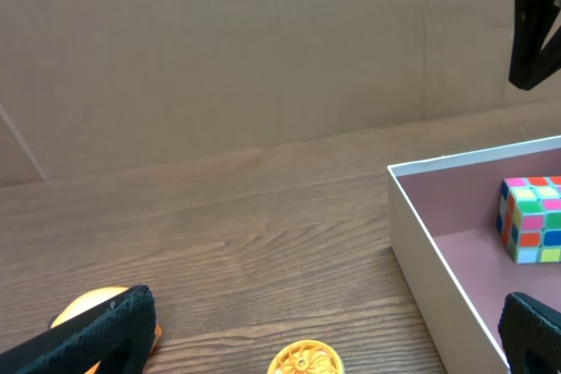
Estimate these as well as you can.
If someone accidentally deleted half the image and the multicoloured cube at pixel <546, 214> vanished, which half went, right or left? right
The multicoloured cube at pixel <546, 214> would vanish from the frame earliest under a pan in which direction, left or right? left
